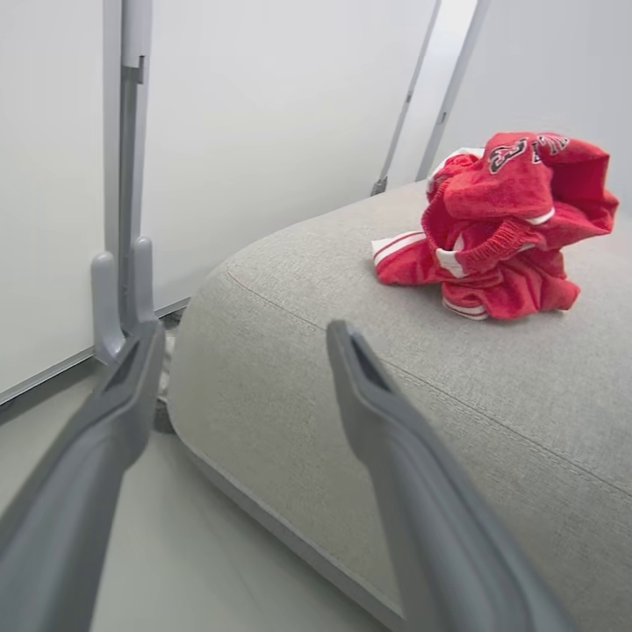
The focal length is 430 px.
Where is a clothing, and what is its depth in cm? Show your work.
Location: (498, 237)
Endpoints: (459, 314), (535, 133)
Size in pixels = sqrt((535 - 459)^2 + (314 - 133)^2) = 196 px
Actual size: about 15.2 cm
Distance from the camera = focal length * actual size / size in pixels = 430 * 15.2 / 196 = 33.3 cm
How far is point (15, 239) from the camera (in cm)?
51.0
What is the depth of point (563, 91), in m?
1.110
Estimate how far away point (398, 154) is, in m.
1.481
